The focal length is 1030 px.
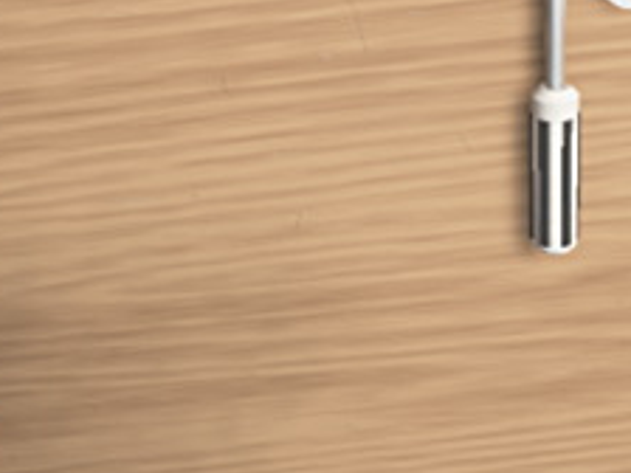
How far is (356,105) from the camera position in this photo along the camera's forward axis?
14.97 inches

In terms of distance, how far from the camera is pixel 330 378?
44.2 cm

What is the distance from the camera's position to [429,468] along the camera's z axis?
464 millimetres

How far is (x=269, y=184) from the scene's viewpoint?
1.305 ft

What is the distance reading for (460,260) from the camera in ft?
1.350
